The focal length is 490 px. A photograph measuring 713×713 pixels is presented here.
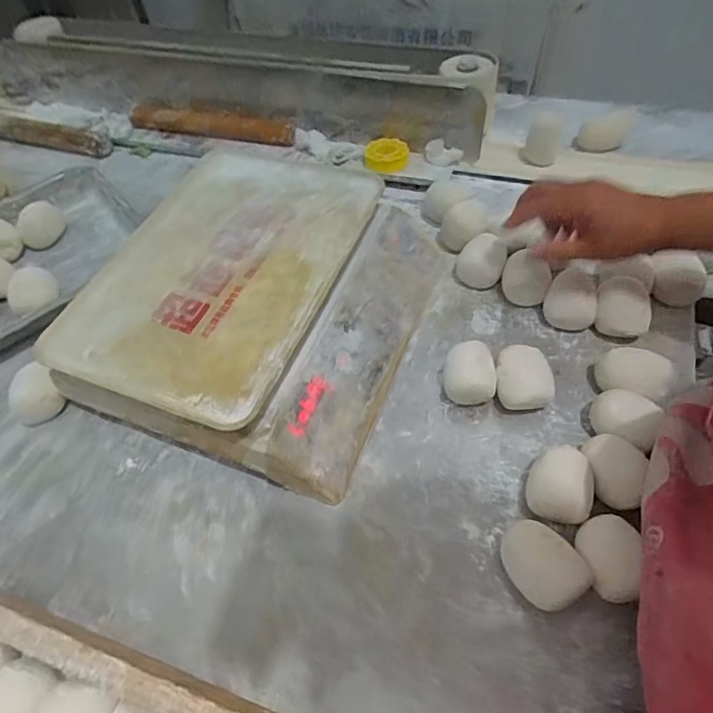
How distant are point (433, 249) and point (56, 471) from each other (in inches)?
18.84

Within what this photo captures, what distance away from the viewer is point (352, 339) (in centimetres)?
48.3

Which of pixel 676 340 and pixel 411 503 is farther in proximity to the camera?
pixel 676 340

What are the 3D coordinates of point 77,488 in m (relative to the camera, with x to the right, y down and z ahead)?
(-0.272, 0.129, 0.473)

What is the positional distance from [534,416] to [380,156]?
440 mm

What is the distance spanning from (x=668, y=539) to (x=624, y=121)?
0.655m

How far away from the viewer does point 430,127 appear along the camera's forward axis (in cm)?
76.5

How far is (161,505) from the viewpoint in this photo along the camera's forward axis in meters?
0.459

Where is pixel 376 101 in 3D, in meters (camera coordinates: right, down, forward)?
(0.031, -0.392, 0.747)

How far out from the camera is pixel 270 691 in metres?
0.366

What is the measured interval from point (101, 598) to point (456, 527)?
31.1 centimetres

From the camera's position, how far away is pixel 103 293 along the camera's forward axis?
53.3cm

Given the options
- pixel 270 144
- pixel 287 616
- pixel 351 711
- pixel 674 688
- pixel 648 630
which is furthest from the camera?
pixel 270 144

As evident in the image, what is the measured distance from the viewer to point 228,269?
1.614ft

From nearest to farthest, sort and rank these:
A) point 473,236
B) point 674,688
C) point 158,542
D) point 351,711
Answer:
1. point 674,688
2. point 351,711
3. point 158,542
4. point 473,236

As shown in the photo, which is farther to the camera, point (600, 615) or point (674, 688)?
point (600, 615)

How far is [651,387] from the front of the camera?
45.6cm

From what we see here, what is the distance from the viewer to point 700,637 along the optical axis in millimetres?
236

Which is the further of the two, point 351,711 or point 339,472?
point 339,472

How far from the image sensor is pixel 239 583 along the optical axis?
0.415 metres

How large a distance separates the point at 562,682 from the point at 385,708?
132 millimetres

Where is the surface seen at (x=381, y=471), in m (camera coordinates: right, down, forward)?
(0.024, 0.109, 0.461)

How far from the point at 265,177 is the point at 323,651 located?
0.509 meters
